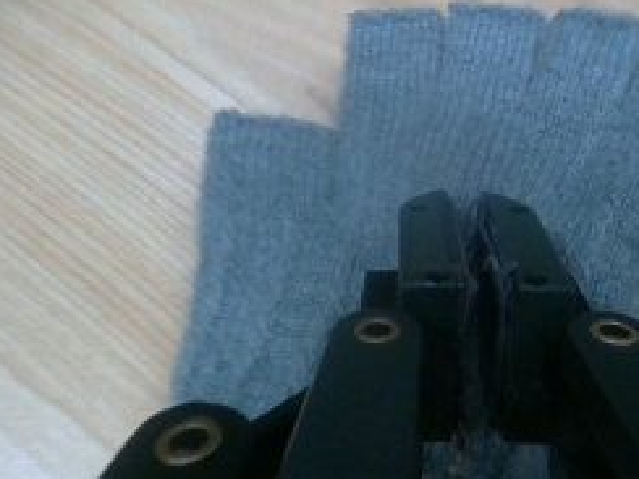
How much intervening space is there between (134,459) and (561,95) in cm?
10.1

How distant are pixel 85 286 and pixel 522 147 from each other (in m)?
0.105

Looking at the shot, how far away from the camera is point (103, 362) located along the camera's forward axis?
0.135 meters

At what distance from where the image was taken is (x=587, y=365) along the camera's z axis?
0.061 m

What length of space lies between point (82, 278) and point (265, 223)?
0.054m

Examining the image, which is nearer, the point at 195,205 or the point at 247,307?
the point at 247,307

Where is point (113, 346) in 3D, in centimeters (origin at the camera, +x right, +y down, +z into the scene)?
(-4.5, 2.4, 13.6)

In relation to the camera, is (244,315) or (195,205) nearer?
(244,315)

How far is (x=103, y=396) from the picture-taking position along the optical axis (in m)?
0.132

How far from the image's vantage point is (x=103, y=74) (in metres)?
0.172

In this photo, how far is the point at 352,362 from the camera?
6.5 centimetres

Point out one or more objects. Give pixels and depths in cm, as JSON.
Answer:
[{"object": "grey fingerless glove", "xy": [532, 100], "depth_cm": 11.3}]

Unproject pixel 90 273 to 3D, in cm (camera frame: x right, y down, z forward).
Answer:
(-5.3, 0.8, 14.5)

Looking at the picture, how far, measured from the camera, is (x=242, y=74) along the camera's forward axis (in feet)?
0.547

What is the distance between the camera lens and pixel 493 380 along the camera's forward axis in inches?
3.05

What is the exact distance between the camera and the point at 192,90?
0.166m

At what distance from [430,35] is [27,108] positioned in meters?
0.114

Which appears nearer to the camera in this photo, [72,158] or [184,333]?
[184,333]
